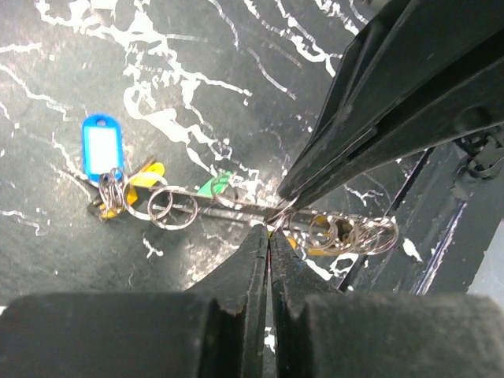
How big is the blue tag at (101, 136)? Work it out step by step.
True size ≈ 3.9 cm
Edges: (100, 114), (104, 173)
Size in pixels = √((104 − 100)² + (173 − 114)²) = 59 px
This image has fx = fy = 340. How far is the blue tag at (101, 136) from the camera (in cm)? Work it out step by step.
Distance from the camera = focal length × true size / size in pixels = 340 × 3.9 / 59 = 22.5 cm
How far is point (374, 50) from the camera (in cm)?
12.8
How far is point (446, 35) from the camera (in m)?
0.085
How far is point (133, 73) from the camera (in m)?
0.228
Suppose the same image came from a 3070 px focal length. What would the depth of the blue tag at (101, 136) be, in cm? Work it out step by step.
Distance from the camera = focal length × true size / size in pixels = 3070 × 3.9 / 59 = 202.9 cm
